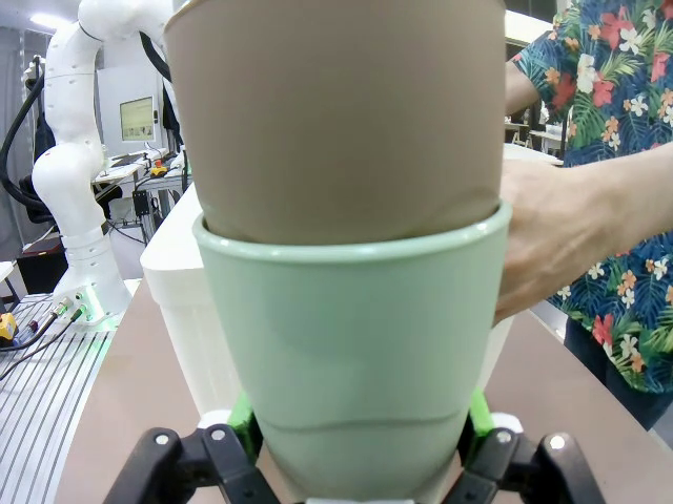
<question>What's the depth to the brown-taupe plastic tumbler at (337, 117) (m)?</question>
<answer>~0.055 m</answer>
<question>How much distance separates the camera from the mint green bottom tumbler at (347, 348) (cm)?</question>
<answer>~7.0 cm</answer>
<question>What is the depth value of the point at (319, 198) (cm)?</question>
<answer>~6.1 cm</answer>
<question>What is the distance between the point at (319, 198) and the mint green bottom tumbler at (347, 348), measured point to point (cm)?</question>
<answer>~2.9 cm</answer>
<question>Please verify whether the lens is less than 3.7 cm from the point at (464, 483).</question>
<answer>no</answer>
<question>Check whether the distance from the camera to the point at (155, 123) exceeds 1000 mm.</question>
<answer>yes</answer>
